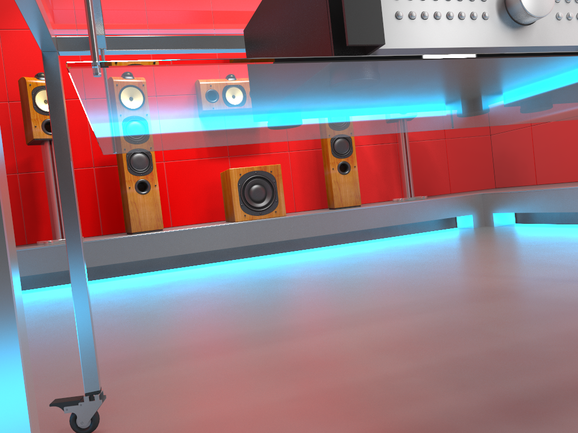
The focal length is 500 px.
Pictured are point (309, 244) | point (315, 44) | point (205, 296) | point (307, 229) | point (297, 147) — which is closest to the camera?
point (315, 44)

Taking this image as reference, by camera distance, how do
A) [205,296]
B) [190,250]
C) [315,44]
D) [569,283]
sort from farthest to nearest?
[190,250], [205,296], [569,283], [315,44]

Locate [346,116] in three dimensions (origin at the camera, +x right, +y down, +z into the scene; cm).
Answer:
(9, -15, 74)

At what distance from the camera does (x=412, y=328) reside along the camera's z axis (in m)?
1.27

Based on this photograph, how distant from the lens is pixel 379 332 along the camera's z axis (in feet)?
4.17

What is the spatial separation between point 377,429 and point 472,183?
4.22 metres

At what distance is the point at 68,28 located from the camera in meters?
0.83

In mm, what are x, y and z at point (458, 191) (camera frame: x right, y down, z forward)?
(1550, -225, 4588)

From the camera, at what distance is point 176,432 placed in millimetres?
827

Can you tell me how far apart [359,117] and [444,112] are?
152 mm

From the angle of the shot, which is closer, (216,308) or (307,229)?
(216,308)

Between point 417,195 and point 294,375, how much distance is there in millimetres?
3644

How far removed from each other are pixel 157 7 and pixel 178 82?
42 centimetres

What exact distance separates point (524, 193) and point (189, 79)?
333 centimetres

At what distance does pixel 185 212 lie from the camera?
3.84 m

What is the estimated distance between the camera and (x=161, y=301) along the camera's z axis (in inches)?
81.9

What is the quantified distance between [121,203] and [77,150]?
1.60 feet

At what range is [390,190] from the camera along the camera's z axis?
4.37m

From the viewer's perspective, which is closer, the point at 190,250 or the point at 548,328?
the point at 548,328

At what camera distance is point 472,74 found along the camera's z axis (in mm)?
541

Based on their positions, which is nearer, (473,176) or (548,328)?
(548,328)

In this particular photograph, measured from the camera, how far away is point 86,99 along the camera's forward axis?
461 millimetres

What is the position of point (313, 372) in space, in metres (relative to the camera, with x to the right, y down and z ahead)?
(0.05, 0.32, 1.04)
